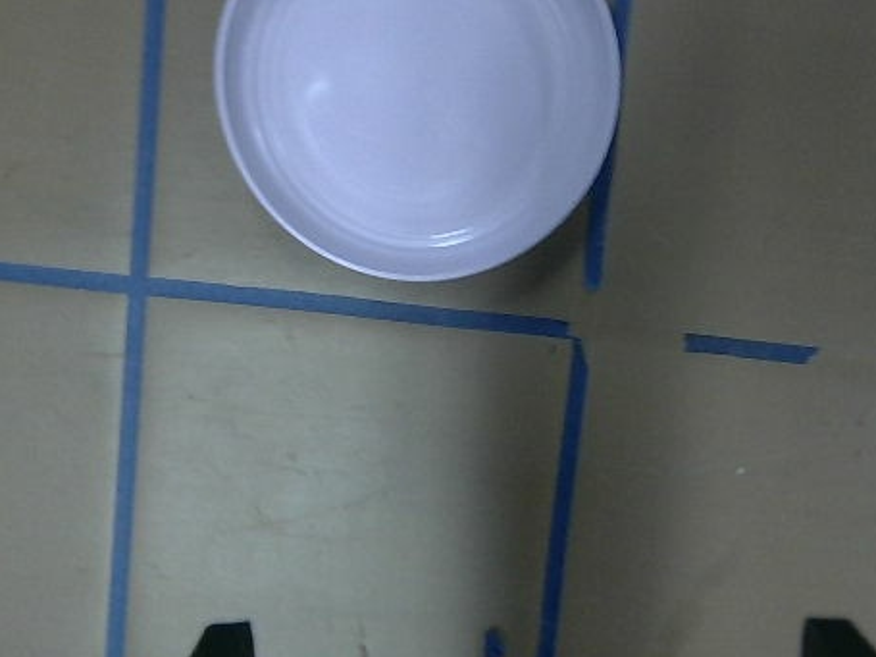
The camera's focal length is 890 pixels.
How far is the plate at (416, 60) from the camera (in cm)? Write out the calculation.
Actual size ≈ 20.2 cm
Edges: (216, 76), (618, 76)
Size in the image = 618 - 216 = 402 px
Distance from the camera = focal length · actual size / size in the image = 890 · 20.2 / 402 = 44.7 cm
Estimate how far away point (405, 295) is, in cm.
48.4
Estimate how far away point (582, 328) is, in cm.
48.9
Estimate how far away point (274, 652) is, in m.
0.51
